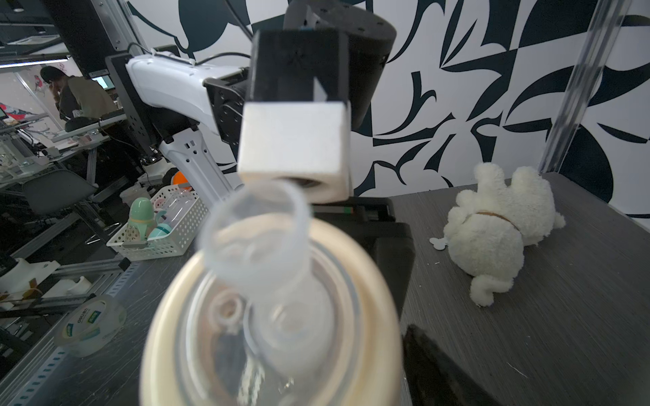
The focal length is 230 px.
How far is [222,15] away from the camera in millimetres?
531

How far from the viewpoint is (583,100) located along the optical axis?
0.54 meters

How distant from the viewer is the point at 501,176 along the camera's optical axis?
0.45 meters

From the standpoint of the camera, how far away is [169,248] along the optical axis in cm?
65.4

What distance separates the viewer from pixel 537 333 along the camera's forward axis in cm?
33.9

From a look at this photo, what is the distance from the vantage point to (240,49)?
1.859ft

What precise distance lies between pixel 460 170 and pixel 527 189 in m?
0.28

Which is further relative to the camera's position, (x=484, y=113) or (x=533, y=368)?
(x=484, y=113)

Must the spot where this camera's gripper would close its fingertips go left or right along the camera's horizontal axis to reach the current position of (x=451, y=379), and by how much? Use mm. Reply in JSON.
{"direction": "right", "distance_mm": 39}

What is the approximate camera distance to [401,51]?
1.770 feet

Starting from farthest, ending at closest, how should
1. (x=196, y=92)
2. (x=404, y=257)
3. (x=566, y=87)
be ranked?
(x=566, y=87)
(x=196, y=92)
(x=404, y=257)

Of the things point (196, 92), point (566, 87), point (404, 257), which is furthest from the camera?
point (566, 87)

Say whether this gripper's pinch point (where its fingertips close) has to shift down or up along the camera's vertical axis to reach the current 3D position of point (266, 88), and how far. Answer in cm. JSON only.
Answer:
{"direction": "up", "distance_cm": 8.1}

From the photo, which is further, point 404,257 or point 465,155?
point 465,155

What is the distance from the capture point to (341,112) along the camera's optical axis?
6.1 centimetres

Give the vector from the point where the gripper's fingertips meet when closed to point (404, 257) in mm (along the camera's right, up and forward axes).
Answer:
(46, 25, 21)

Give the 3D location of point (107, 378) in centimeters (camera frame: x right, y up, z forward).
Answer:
(-38.6, -30.4, 42.6)

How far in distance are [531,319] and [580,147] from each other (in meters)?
0.48

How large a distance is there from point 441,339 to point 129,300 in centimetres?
70.0

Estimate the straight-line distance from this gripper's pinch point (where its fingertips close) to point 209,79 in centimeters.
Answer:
28.3

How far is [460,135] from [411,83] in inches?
7.99

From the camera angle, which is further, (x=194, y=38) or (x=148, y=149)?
(x=194, y=38)

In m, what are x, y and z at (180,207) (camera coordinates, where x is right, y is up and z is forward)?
(-0.449, -0.008, 0.770)

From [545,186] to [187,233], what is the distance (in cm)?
85.4

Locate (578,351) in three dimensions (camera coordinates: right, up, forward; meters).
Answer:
(0.367, -0.187, 0.313)

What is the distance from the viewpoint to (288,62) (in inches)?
2.57

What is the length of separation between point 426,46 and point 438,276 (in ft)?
1.59
